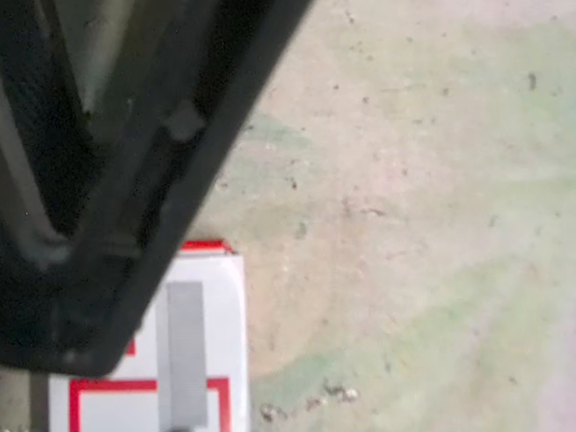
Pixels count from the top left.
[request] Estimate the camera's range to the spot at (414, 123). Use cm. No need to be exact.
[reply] I'd estimate 11cm.
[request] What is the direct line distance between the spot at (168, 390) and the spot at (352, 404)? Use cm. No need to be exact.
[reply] Best guess: 3cm.
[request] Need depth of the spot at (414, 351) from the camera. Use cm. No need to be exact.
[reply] Estimated at 11cm.
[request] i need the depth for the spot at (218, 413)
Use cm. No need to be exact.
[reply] It's about 9cm away.
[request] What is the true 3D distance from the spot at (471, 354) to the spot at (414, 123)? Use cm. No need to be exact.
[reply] Roughly 4cm.
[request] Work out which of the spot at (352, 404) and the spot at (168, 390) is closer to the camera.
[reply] Going with the spot at (168, 390).
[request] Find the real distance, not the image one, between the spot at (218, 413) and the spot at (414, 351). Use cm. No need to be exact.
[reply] Around 4cm.
